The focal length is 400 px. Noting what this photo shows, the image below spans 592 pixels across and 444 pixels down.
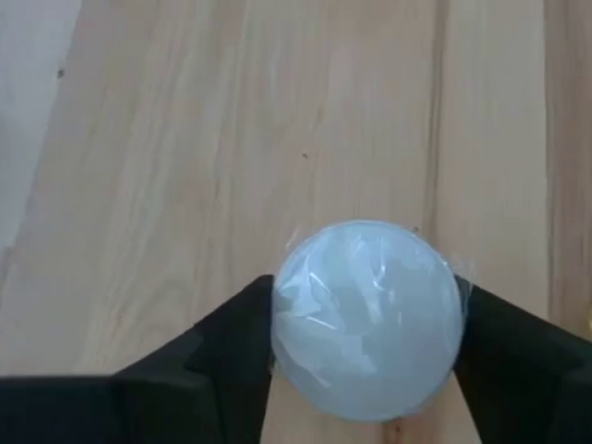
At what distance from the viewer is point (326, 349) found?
0.09m

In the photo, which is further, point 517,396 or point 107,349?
point 107,349

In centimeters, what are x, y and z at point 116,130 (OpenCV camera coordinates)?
(-8.7, -4.5, 20.1)

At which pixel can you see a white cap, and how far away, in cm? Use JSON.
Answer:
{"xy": [366, 313], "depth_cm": 8.5}

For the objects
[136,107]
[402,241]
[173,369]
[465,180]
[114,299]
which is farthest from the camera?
[136,107]

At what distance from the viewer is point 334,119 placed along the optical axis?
17.9cm

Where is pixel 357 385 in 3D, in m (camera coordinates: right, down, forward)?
(0.013, 0.035, 0.085)

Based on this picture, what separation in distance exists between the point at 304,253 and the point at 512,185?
11.0 centimetres

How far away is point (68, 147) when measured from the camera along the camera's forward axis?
0.672 ft

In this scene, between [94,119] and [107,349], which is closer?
[107,349]

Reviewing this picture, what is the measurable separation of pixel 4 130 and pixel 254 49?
0.14 metres

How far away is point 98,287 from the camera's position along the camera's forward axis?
0.18m

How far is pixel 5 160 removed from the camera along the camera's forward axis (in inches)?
8.28

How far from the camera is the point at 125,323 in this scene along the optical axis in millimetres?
177

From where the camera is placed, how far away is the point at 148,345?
0.564 feet

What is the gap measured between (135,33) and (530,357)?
0.748 feet

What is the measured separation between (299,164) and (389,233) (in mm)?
95

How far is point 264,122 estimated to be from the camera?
0.609 ft
